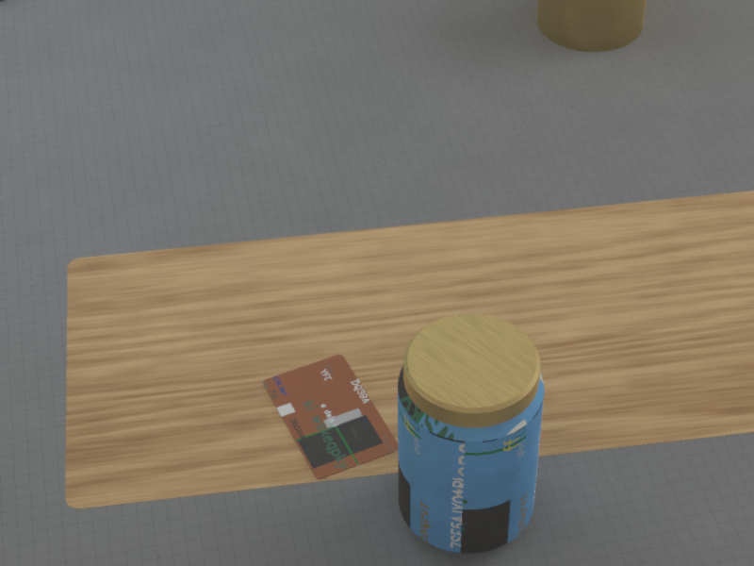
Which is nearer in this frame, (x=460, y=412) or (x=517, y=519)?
(x=460, y=412)

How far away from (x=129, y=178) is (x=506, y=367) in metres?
0.402

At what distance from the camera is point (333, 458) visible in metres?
0.919

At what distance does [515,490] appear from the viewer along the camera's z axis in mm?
838

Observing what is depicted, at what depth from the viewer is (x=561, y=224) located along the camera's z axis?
1.067 meters

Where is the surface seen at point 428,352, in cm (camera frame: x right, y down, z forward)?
(2.7, 3.6, 81.6)

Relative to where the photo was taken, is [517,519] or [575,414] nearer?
[517,519]

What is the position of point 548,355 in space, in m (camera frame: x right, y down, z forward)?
(0.106, 0.045, 0.978)

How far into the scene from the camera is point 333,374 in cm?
96.8

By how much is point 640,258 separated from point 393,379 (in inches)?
7.73

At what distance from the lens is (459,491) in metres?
0.827

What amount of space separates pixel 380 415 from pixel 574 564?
6.00 inches

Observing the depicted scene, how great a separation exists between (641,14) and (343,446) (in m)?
0.471

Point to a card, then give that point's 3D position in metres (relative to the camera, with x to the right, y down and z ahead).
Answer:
[330,416], at (-0.028, 0.080, 0.943)

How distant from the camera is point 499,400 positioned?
79.1 cm

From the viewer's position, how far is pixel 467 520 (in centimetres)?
84.3

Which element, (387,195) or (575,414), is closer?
(575,414)

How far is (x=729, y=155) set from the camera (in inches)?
44.01
